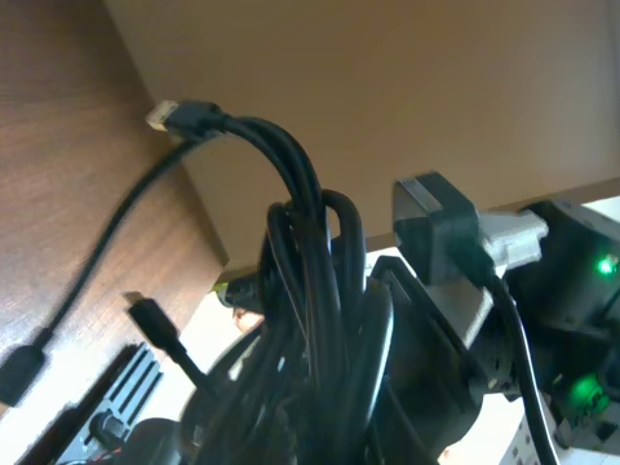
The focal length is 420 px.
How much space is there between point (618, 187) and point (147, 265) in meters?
0.796

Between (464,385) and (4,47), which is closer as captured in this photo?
(464,385)

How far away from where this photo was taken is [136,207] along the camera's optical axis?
677 millimetres

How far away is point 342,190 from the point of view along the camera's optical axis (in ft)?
2.656

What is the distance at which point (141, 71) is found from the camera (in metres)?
0.792

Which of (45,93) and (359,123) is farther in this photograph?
(359,123)

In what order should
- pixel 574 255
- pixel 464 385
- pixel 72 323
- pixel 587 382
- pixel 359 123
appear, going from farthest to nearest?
pixel 359 123 → pixel 72 323 → pixel 587 382 → pixel 574 255 → pixel 464 385

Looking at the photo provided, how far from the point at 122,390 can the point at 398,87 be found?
0.612 meters

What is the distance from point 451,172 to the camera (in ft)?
2.452

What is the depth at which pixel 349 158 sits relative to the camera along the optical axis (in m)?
0.781

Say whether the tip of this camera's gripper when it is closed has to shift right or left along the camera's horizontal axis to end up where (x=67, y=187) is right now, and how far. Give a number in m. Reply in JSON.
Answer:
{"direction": "left", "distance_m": 0.314}

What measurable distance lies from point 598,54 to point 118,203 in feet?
2.537

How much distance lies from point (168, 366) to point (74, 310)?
6.45 inches

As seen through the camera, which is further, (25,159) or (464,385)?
(25,159)

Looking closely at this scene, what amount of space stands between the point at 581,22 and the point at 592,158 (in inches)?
8.66

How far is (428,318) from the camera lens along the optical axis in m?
0.199

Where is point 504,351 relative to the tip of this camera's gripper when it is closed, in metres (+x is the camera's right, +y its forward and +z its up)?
(0.101, 0.130, -0.033)

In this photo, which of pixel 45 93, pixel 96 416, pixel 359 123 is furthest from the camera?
pixel 359 123

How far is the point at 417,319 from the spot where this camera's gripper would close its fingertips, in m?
0.114

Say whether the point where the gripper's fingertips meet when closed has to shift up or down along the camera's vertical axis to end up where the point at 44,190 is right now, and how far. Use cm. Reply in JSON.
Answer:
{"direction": "up", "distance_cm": 8.4}

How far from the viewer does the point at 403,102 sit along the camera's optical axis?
2.362 ft

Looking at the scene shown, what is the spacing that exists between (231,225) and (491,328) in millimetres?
721

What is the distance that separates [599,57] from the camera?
0.621m

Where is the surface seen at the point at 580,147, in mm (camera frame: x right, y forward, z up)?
(465, 681, 146)

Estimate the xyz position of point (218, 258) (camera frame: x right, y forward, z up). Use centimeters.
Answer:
(-18.5, 88.3, -5.5)

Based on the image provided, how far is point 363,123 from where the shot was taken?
0.750 meters

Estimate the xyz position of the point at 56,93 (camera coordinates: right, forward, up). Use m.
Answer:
(-0.337, 0.585, 0.185)
